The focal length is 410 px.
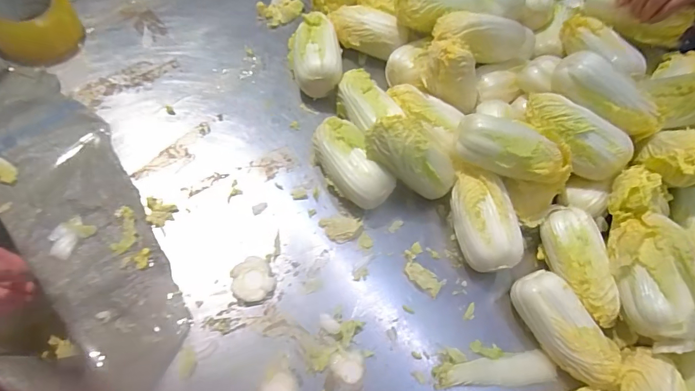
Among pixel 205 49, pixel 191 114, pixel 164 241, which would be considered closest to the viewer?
pixel 164 241

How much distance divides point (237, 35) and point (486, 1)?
0.397m

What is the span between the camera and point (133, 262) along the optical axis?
490 millimetres

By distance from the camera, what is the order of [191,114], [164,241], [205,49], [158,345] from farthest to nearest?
[205,49]
[191,114]
[164,241]
[158,345]

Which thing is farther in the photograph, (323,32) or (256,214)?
(323,32)

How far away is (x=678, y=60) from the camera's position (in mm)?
621

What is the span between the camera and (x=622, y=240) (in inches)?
19.37

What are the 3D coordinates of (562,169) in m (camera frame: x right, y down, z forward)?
(0.266, -0.032, 0.508)

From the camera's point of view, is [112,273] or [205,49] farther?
[205,49]

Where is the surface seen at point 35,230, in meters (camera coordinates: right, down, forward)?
(-0.376, 0.042, 0.489)

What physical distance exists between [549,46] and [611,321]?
1.460 feet

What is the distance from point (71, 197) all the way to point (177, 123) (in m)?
0.168

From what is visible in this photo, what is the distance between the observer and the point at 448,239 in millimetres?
564

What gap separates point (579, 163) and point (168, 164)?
0.546 meters

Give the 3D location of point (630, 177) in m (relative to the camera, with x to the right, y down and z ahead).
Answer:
(0.344, -0.022, 0.502)

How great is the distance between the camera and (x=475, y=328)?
0.512m

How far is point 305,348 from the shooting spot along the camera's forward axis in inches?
18.88

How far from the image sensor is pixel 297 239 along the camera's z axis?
538 millimetres

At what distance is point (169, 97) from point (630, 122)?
2.076 feet

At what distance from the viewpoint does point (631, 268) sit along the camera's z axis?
1.543ft

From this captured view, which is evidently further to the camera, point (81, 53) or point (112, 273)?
point (81, 53)

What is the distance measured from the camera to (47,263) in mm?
481

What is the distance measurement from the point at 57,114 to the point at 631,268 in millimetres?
760
